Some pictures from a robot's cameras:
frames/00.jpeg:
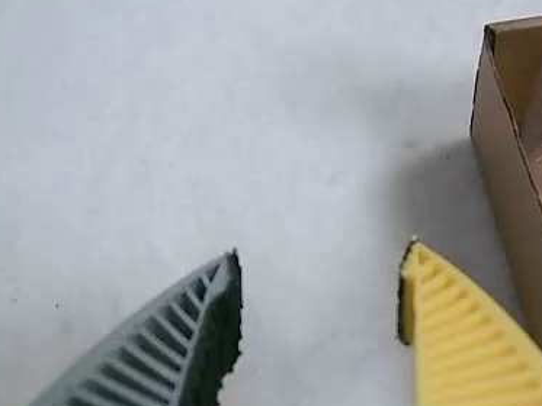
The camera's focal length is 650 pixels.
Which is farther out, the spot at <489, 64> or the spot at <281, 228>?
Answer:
the spot at <281, 228>
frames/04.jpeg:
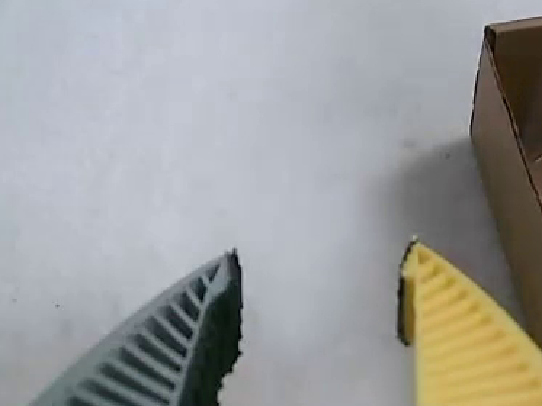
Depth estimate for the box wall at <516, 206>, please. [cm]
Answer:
19.8 cm
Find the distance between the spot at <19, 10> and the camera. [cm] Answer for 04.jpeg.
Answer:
33.4 cm
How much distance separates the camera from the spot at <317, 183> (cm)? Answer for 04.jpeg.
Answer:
25.1 cm
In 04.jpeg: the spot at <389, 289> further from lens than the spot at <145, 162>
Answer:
no
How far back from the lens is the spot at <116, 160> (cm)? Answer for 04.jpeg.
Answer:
27.0 cm
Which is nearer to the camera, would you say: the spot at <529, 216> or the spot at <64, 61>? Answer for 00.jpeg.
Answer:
the spot at <529, 216>
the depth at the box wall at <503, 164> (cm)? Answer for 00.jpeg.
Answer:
21.0 cm
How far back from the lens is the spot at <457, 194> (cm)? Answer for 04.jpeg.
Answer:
24.2 cm
